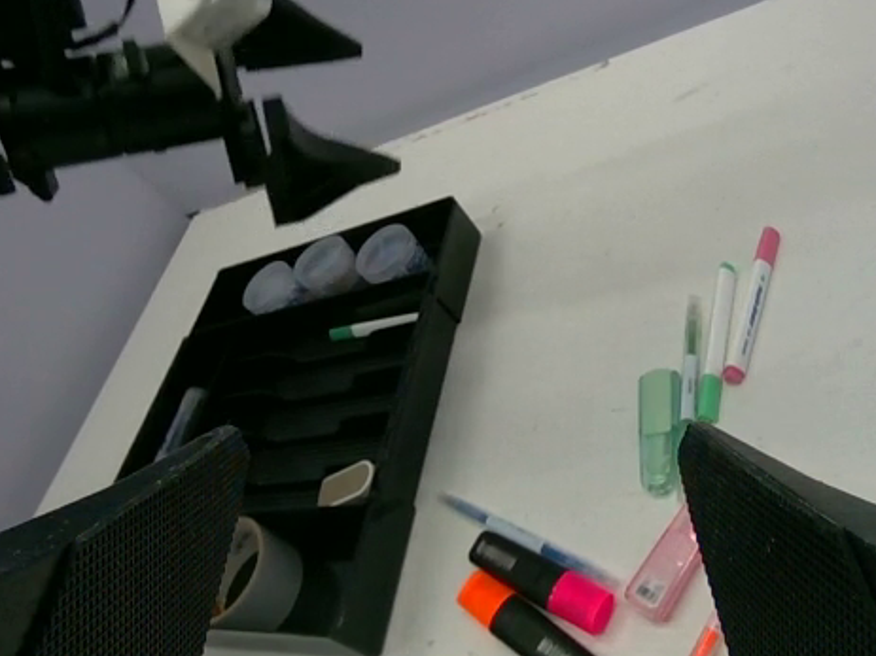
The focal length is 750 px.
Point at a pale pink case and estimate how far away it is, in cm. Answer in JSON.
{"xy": [666, 564], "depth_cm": 41.0}
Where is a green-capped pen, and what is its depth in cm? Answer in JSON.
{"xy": [379, 326], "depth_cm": 66.7}
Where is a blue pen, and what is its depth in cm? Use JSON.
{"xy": [502, 530], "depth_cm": 48.9}
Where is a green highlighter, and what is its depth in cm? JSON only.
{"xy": [659, 430], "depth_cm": 46.3}
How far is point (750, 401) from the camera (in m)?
0.454
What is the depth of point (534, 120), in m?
0.766
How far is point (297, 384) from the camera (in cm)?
69.6
